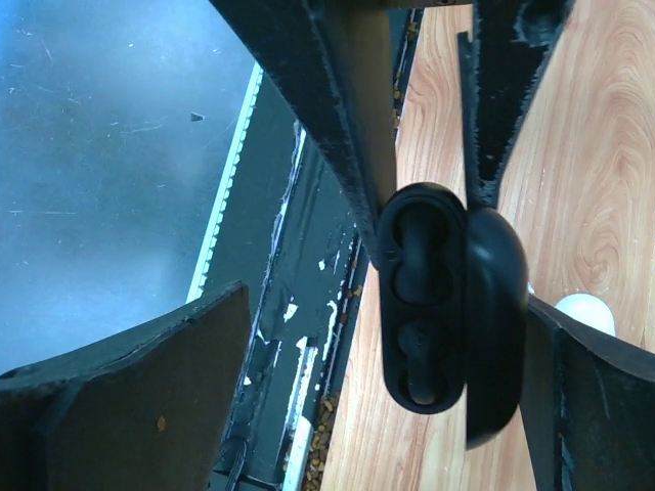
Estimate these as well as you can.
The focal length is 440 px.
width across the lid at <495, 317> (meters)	0.013
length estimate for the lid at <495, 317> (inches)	2.1
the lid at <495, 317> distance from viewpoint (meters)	0.096
